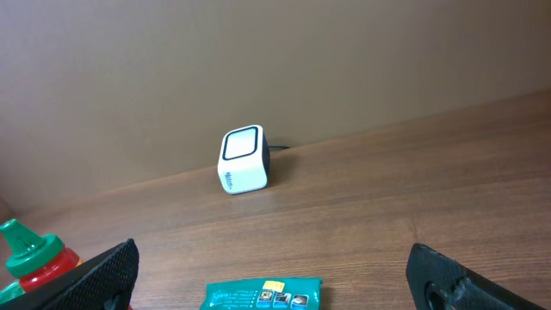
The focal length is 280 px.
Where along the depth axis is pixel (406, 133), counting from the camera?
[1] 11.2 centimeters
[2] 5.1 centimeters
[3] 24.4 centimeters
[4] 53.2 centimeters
[4] 53.2 centimeters
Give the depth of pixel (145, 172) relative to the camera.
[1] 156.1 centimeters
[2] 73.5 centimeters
[2] 73.5 centimeters
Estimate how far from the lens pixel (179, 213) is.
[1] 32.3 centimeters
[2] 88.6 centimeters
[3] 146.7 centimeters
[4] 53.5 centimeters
[4] 53.5 centimeters
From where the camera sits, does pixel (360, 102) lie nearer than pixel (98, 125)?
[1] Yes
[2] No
[1] Yes
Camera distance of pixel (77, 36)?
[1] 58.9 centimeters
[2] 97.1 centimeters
[1] 58.9 centimeters
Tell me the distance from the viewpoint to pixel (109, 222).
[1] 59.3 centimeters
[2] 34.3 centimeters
[1] 59.3 centimeters
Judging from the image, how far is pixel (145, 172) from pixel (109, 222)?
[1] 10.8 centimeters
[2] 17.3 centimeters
[2] 17.3 centimeters
